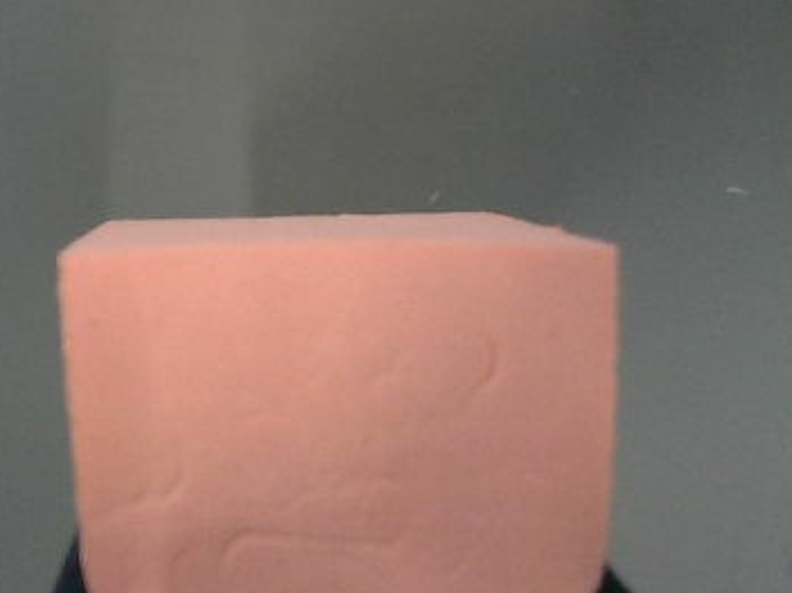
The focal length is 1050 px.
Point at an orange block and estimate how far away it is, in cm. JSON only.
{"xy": [344, 418], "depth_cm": 12.2}
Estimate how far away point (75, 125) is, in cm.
23.1
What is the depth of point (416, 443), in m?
0.122
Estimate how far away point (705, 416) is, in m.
0.248
